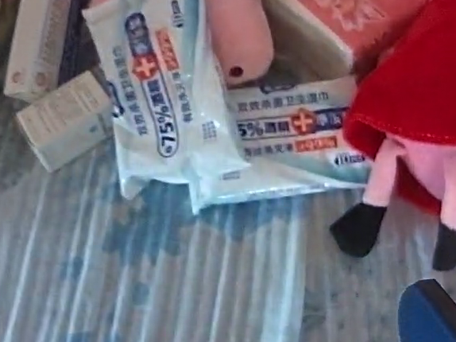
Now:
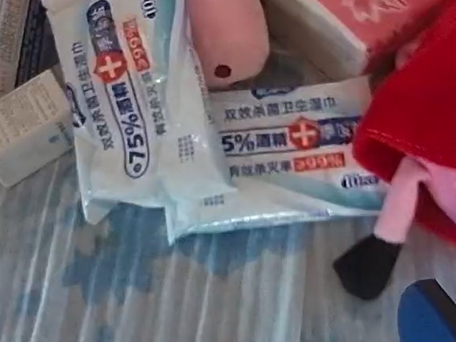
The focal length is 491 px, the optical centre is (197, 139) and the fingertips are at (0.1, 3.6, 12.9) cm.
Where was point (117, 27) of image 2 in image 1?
[151, 35]
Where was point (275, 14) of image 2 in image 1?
[277, 26]
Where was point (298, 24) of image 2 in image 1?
[296, 33]
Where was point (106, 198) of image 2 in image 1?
[141, 176]
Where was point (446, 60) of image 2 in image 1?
[417, 57]
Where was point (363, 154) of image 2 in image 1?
[351, 136]
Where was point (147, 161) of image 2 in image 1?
[176, 144]
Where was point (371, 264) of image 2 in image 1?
[362, 229]
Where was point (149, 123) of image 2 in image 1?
[178, 113]
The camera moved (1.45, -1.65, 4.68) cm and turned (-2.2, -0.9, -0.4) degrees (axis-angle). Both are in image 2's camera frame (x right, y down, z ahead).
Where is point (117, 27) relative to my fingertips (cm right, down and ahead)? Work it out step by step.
Same point in image 1: (151, 35)
Lens distortion: small
With the camera's turn undone = (151, 35) rotated by (2.2, 0.9, 0.4) degrees = (159, 15)
Disparity in x = 159 - 117 = 42 px
Pixels from centre = 159 - 197 = -38 px
Depth = (focal length × move right - pixels from centre × move ahead) / disparity = (491 × 1.45 - (-38) × 4.68) / 42 = (711.95 - (-177.84)) / 42 = 889.79 / 42 = 21.2 cm
Right of the camera ≈ -3.6 cm
Down from the camera ≈ -5.0 cm
From the fingertips = (right, down, depth) - fingertips = (-3.6, -5.0, 21.2) - (0.1, 3.6, 12.9) = (-3.7, -8.6, 8.3) cm
If I closed now, would that point be between the fingertips? no
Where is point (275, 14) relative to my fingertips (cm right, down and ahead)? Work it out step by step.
Same point in image 1: (277, 26)
Lens distortion: small
With the camera's turn undone = (277, 26) rotated by (2.2, 0.9, 0.4) degrees = (287, 6)
Disparity in x = 287 - 275 = 12 px
Pixels from centre = 287 - 197 = 90 px
Depth = (focal length × move right - pixels from centre × move ahead) / disparity = (491 × 1.45 - 90 × 4.68) / 12 = (711.95 - 421.2) / 12 = 290.75 / 12 = 24.2 cm
Right of the camera = (x - centre x) × depth / focal length = (275 - 197) × 24.2 / 491 = 3.8 cm
Down from the camera = (y - centre y) × depth / focal length = (14 - 139) × 24.2 / 491 = -6.2 cm
From the fingertips = (right, down, depth) - fingertips = (3.8, -6.2, 24.2) - (0.1, 3.6, 12.9) = (3.7, -9.8, 11.3) cm
If I closed now, would that point be between the fingertips? no
